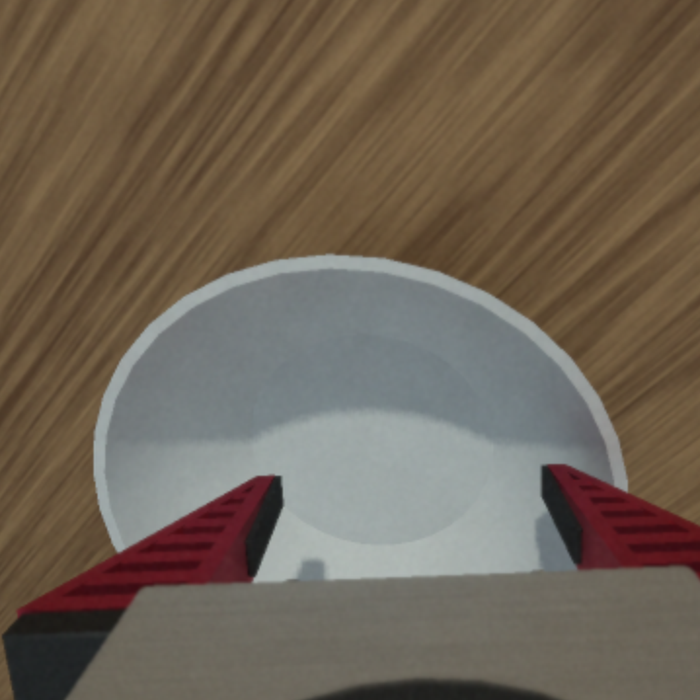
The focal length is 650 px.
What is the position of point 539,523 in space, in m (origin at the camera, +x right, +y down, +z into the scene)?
(0.053, 0.049, 0.178)

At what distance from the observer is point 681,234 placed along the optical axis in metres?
0.16

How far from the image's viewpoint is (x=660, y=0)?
138mm

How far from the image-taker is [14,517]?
0.23m

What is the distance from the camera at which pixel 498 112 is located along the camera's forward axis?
15.3 centimetres

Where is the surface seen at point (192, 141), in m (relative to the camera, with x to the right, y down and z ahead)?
(-0.040, -0.053, 0.169)

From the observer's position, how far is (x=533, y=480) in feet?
0.58

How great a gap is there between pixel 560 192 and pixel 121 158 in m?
0.11

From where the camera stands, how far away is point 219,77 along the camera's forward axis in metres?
0.16

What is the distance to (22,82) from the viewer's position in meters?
0.17

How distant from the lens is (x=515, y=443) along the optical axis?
0.584 ft
